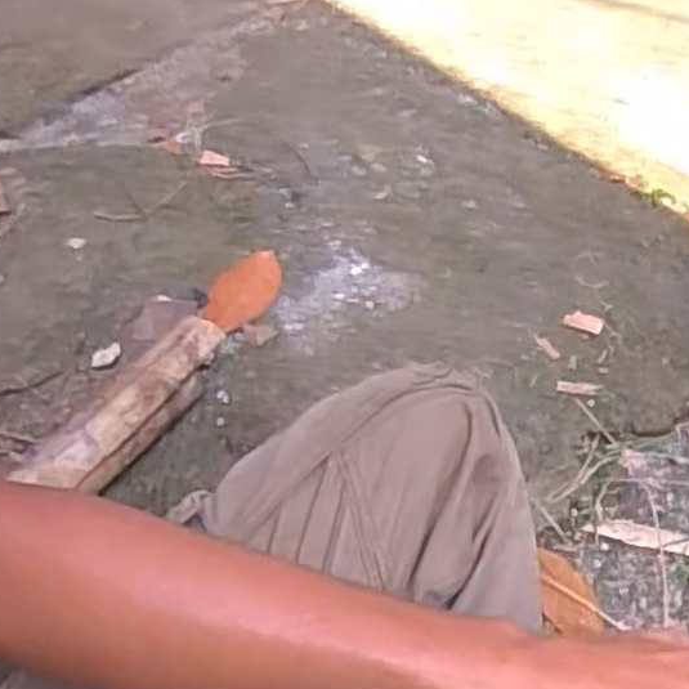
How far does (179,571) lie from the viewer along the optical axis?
40.2 centimetres

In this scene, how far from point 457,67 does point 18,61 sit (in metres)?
0.633

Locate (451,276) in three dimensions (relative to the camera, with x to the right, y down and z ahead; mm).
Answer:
(130, -82, 1085)

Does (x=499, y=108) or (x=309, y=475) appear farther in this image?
(x=499, y=108)

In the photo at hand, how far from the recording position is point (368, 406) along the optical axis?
1.695ft

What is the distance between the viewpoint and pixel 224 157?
50.75 inches

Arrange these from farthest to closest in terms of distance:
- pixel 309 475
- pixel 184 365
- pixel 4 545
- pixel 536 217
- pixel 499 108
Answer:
pixel 499 108 → pixel 536 217 → pixel 184 365 → pixel 309 475 → pixel 4 545

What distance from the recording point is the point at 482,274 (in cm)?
108.5

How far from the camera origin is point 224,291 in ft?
3.653

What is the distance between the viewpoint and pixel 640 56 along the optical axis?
4.481 ft

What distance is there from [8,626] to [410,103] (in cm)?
104.2

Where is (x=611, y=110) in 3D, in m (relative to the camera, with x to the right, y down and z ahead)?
(0.395, -0.348, 1.306)

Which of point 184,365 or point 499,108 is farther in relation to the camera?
point 499,108

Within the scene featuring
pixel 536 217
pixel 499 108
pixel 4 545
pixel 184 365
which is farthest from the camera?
pixel 499 108

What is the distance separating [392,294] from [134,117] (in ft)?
1.702

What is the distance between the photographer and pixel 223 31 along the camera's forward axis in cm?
146.1

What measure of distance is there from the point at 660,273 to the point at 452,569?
687 millimetres

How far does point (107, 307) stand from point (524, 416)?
0.490 m

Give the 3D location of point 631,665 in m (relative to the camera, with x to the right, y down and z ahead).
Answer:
(0.128, 0.143, 0.394)

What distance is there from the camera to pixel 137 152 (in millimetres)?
1313

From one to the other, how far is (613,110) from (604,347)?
1.577 feet

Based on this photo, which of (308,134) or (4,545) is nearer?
(4,545)

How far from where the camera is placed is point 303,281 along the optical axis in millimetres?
1109
